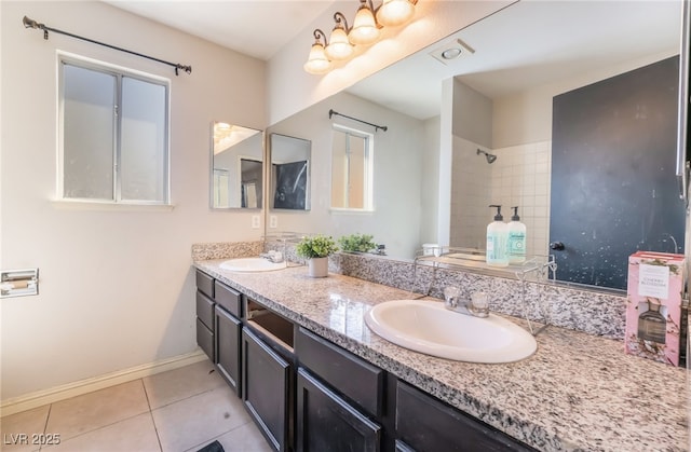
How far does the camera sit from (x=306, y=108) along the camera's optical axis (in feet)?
6.70

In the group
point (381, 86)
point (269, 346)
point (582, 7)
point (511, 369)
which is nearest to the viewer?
point (511, 369)

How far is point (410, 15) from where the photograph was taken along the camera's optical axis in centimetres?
130

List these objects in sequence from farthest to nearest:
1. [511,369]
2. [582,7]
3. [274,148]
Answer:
[274,148] > [582,7] > [511,369]

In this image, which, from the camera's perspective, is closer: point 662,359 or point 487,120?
point 662,359

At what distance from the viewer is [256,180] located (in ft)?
8.02

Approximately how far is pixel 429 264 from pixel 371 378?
2.05 ft

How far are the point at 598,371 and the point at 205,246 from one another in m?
2.25

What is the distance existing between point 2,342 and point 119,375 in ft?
2.02

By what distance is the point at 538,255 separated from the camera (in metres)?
1.02

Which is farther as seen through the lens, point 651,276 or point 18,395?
point 18,395

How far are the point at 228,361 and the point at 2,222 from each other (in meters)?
1.40

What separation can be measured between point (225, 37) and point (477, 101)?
190 centimetres

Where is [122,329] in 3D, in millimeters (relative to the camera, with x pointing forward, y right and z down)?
(1944, -1476, 686)

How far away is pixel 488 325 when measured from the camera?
0.91 metres

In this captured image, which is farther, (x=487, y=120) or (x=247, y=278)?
(x=247, y=278)

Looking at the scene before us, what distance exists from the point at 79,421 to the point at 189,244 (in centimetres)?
112

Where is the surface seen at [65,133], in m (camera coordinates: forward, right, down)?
(1.76, -1.68, -0.56)

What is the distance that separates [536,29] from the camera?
1.02 meters

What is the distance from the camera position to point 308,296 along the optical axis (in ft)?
4.17

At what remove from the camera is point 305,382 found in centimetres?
102

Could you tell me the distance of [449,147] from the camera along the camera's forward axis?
129 cm

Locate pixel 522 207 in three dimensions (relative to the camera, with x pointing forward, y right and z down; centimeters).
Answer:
(104, 63, -7)
